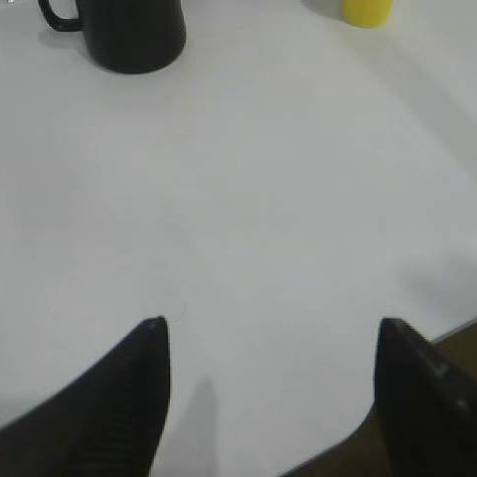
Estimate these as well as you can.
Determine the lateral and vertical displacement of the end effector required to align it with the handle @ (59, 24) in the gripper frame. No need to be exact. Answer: left 18 cm, up 8 cm
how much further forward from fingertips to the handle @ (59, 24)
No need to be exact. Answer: ~36 cm
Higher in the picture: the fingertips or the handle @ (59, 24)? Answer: the handle @ (59, 24)
